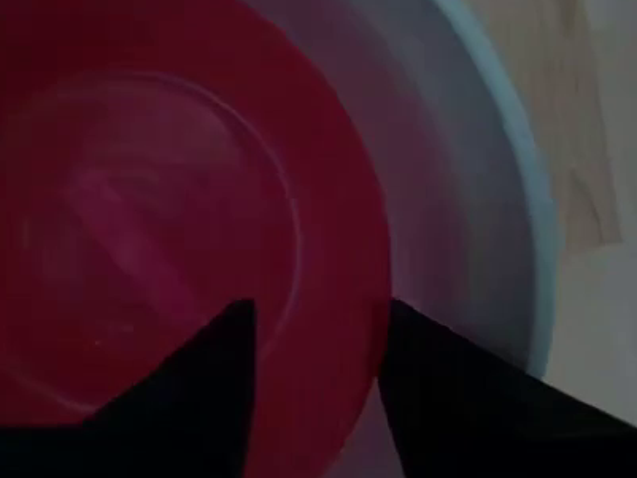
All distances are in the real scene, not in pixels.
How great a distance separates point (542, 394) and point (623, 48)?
0.164 meters

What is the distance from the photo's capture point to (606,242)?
0.192 meters

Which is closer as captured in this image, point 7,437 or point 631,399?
point 7,437

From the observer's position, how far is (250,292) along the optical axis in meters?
0.132

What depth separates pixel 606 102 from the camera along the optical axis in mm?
188

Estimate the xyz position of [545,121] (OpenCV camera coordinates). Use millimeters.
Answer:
(78, -41, 186)

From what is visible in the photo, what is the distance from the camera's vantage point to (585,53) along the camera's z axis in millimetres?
186

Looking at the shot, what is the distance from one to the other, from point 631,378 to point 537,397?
0.158 m

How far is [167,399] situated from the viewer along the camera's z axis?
63mm

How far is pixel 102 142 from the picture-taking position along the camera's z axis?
0.129 meters

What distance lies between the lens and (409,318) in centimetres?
9.5

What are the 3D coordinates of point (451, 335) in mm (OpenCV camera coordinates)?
(22, 16, 89)

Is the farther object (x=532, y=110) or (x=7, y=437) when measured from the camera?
(x=532, y=110)

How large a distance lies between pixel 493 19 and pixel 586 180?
0.213ft

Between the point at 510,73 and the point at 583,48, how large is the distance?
2.6 centimetres

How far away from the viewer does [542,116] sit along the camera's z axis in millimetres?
186

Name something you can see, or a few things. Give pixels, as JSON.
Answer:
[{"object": "pink bowl", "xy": [70, 216]}]
